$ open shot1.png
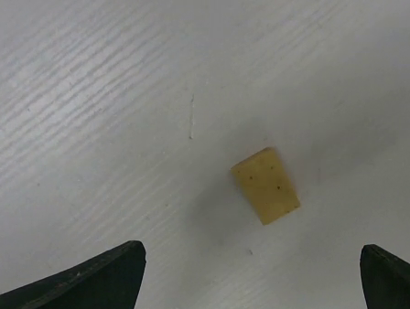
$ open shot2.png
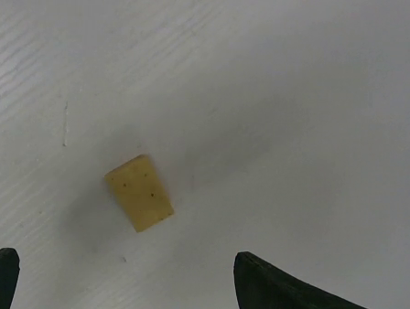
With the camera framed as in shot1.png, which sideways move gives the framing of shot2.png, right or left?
Right
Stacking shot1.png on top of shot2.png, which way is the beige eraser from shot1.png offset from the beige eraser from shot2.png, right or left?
Right
